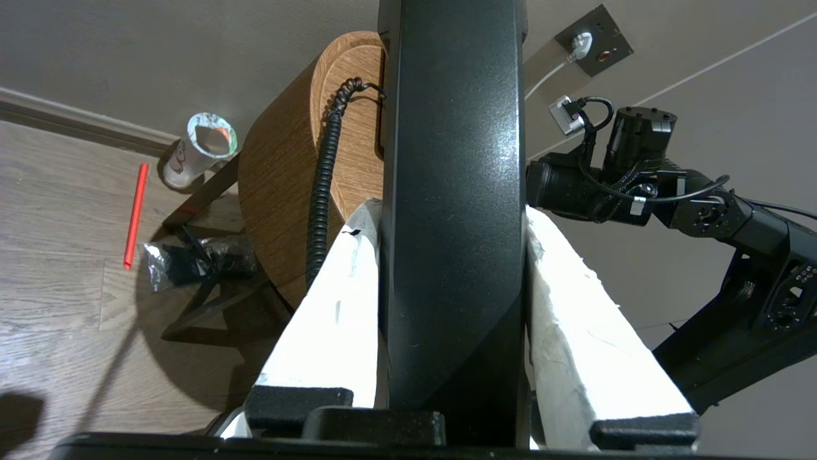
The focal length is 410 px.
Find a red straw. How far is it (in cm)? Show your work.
Position in the image: (134, 214)
Opposite edges: (126, 269), (144, 163)
Apparent span = sqrt((144 - 126)^2 + (269 - 163)^2) = 108 px
Real span ≈ 22.7 cm
Depth = focal length * real span / apparent span = 410 * 22.7 / 108 = 86.2 cm
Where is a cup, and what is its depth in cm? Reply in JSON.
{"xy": [194, 147], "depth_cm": 79.6}
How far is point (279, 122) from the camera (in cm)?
44.6
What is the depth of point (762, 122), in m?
0.837
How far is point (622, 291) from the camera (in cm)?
99.3
